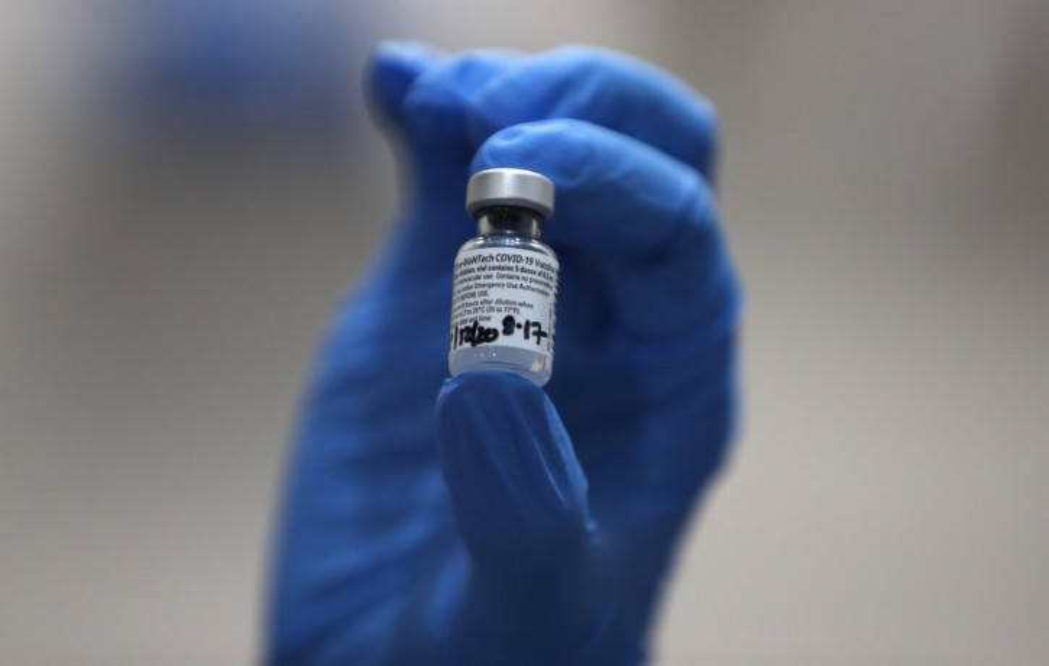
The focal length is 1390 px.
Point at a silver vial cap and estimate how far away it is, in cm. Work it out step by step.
Position in the image: (510, 191)
Opposite edges: (466, 188), (553, 193)
Span in the image = sqrt((553 - 466)^2 + (193 - 188)^2) = 87 px
Physical span ≈ 1.5 cm
Distance from the camera = focal length * physical span / span in the image = 1390 * 1.5 / 87 = 24.0 cm
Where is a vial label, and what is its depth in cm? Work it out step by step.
Position in the image: (504, 300)
Opposite edges: (452, 296), (556, 304)
Span in the image = sqrt((556 - 452)^2 + (304 - 296)^2) = 104 px
Physical span ≈ 1.7 cm
Distance from the camera = focal length * physical span / span in the image = 1390 * 1.7 / 104 = 22.7 cm
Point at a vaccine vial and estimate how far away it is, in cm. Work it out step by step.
Position in the image: (507, 280)
Opposite edges: (501, 369), (512, 170)
Span in the image = sqrt((512 - 501)^2 + (369 - 170)^2) = 199 px
Physical span ≈ 3.3 cm
Distance from the camera = focal length * physical span / span in the image = 1390 * 3.3 / 199 = 23.1 cm
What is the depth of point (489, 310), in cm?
22.5
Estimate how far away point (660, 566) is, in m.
0.33
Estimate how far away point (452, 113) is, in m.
0.33
